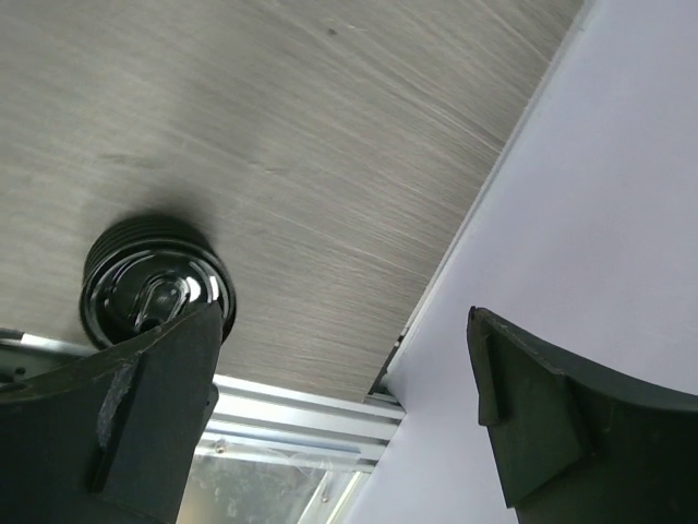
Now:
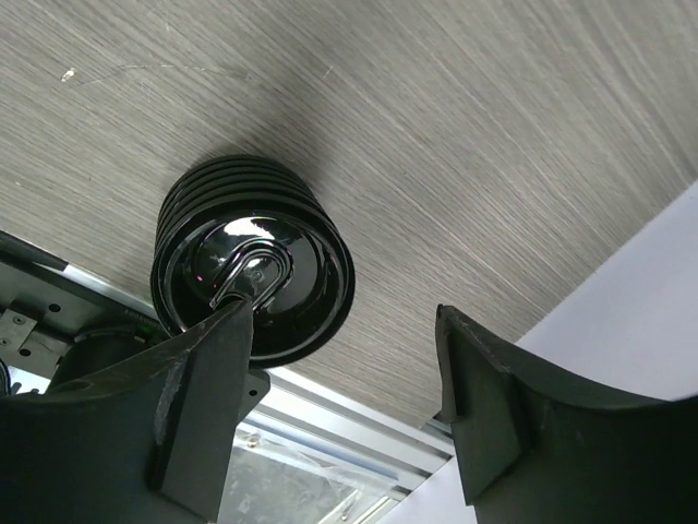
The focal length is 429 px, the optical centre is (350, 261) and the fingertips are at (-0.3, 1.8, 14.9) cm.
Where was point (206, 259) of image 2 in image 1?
[123, 297]
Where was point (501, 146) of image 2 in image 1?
[338, 160]
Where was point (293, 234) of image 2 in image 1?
[186, 263]
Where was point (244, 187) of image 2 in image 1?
[140, 235]
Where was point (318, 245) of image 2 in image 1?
[205, 269]
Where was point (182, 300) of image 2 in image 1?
[113, 333]
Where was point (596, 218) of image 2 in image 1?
[437, 194]
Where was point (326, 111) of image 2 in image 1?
[194, 169]
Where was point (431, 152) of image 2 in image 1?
[286, 178]
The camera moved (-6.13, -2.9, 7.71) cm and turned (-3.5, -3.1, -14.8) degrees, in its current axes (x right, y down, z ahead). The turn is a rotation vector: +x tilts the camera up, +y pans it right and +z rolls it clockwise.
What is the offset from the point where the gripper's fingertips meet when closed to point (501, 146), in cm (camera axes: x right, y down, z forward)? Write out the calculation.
In image 1: (338, 160)
Lens distortion: small
Without the rotation = (338, 160) rotated by (3.5, 3.1, 14.8) degrees = (391, 135)
Disparity in x = 391 - 501 = -110 px
Pixels from centre = 391 - 350 = 41 px
Depth = (focal length × move right - pixels from centre × move ahead) / disparity = (429 × (-6.13) - 41 × 7.71) / (-110) = (-2629.77 - 316.11) / (-110) = -2945.88 / (-110) = 26.8 cm
Right of the camera = (x - centre x) × depth / focal length = (501 - 350) × 26.8 / 429 = 9.4 cm
Down from the camera = (y - centre y) × depth / focal length = (146 - 261) × 26.8 / 429 = -7.2 cm
Offset = (right, down, depth) - fingertips = (9.4, -7.2, 26.8) - (-0.3, 1.8, 14.9) = (9.7, -9.0, 11.9) cm
Between the fingers? no
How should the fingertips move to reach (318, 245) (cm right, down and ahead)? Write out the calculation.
In image 1: (205, 269)
Lens distortion: small
Without the rotation = (205, 269) rotated by (3.5, 3.1, 14.8) degrees = (236, 209)
Disparity in x = 236 - 318 = -82 px
Pixels from centre = 236 - 350 = -114 px
Depth = (focal length × move right - pixels from centre × move ahead) / disparity = (429 × (-6.13) - (-114) × 7.71) / (-82) = (-2629.77 - (-878.94)) / (-82) = -1750.83 / (-82) = 21.4 cm
Right of the camera = (x - centre x) × depth / focal length = (318 - 350) × 21.4 / 429 = -1.6 cm
Down from the camera = (y - centre y) × depth / focal length = (245 - 261) × 21.4 / 429 = -0.8 cm
Offset = (right, down, depth) - fingertips = (-1.6, -0.8, 21.4) - (-0.3, 1.8, 14.9) = (-1.3, -2.6, 6.5) cm
Between the fingers? no
